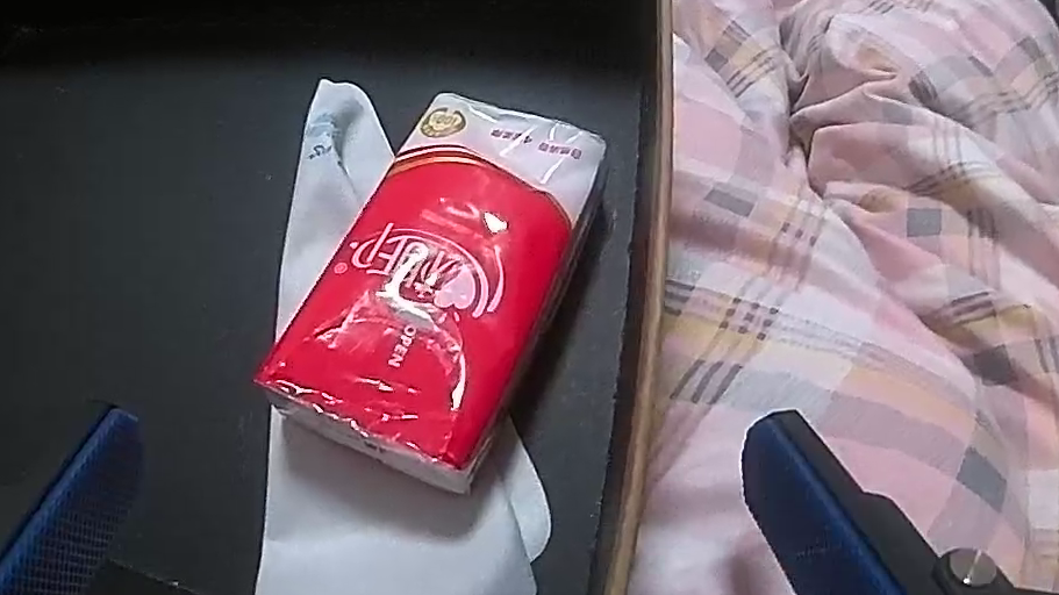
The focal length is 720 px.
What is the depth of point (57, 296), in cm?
21.4
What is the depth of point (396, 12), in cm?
26.8
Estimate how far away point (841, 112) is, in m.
0.286
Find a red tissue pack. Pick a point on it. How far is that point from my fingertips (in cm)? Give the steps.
Where the fingertips would meet: pixel (442, 417), depth ≈ 12.9 cm
Red tissue pack: pixel (399, 357), depth ≈ 14.8 cm
Ahead = object depth - fingertip depth = 14.8 - 12.9 = 1.9 cm
Right of the fingertips ≈ -0.9 cm
Down from the fingertips ≈ -0.8 cm
Straight-line distance = sqrt(ahead^2 + right^2 + down^2) = sqrt(1.9^2 + (-0.9)^2 + (-0.8)^2) = 2.2 cm
